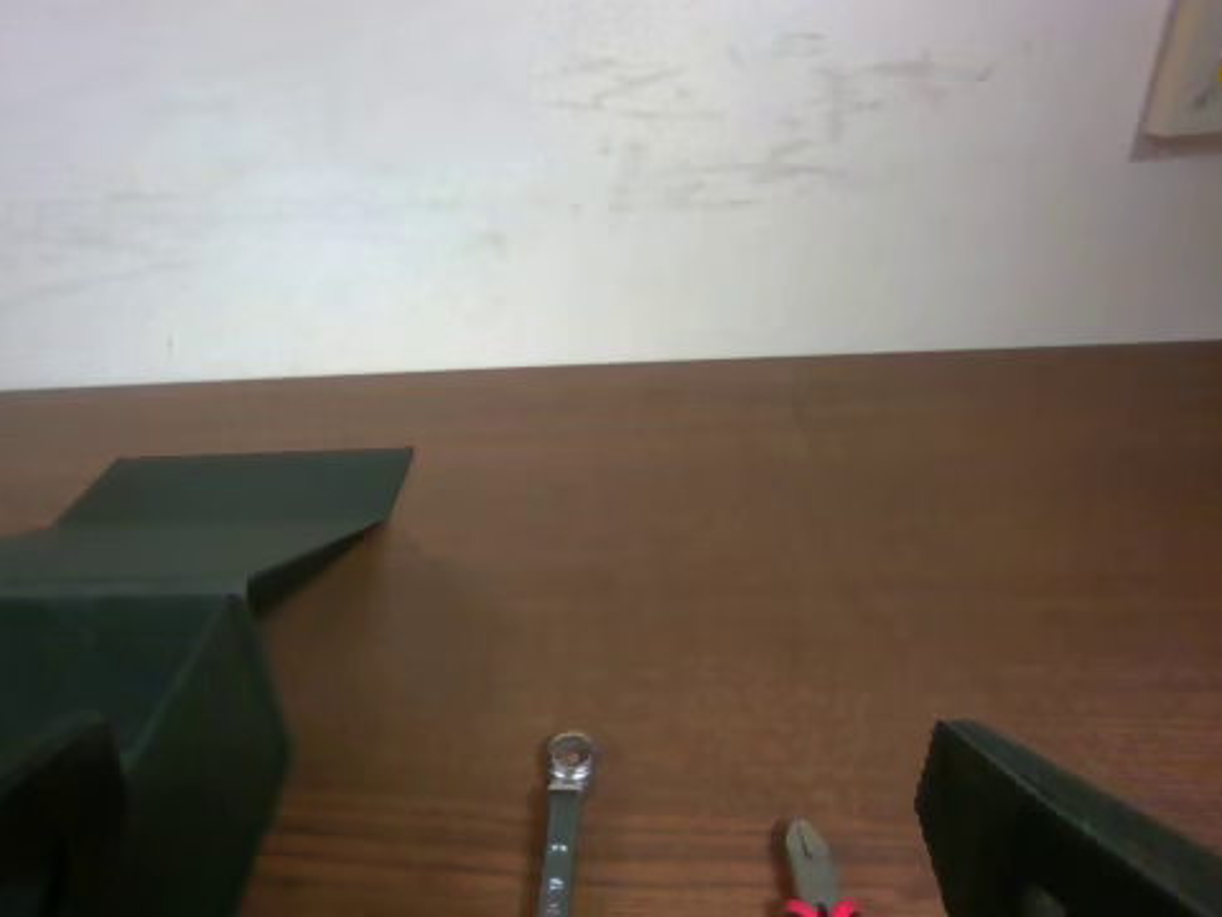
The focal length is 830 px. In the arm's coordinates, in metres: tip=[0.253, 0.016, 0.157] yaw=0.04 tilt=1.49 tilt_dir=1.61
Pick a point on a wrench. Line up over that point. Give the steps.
Wrench: pixel (561, 829)
Going straight down, the gripper lands: below the picture
Offset right in the picture ~ -0.001 m
Offset up in the picture ~ 0.128 m
Picture right, in the arm's axes = (cos(yaw), sin(yaw)) = (cos(0.04), sin(0.04)) = (0.999, 0.040)
Picture up, in the arm's axes = (-sin(yaw), cos(yaw)) = (-0.040, 0.999)
Move = offset right * picture right + offset up * picture up = -0.001 * (0.999, 0.040) + 0.128 * (-0.040, 0.999) = (-0.006, 0.128) m
Goal = tip + move = (0.253, 0.016) + (-0.006, 0.128) = (0.247, 0.144) m
Distance to move = sqrt((-0.006)**2 + 0.128**2) = 0.128 m
Already lined up (within 0.02 m)? 0.128 >= 0.02, so no
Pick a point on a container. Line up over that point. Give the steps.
Container: pixel (98, 610)
Going straight down, the gripper lands: below the picture
Offset right in the picture ~ -0.167 m
Offset up in the picture ~ 0.172 m
Picture right, in the arm's axes = (cos(yaw), sin(yaw)) = (cos(0.04), sin(0.04)) = (0.999, 0.040)
Picture up, in the arm's axes = (-sin(yaw), cos(yaw)) = (-0.040, 0.999)
Move = offset right * picture right + offset up * picture up = -0.167 * (0.999, 0.040) + 0.172 * (-0.040, 0.999) = (-0.174, 0.165) m
Goal = tip + move = (0.253, 0.016) + (-0.174, 0.165) = (0.079, 0.181) m
Distance to move = sqrt((-0.174)**2 + 0.165**2) = 0.240 m
Already lined up (within 0.02 m)? 0.240 >= 0.02, so no
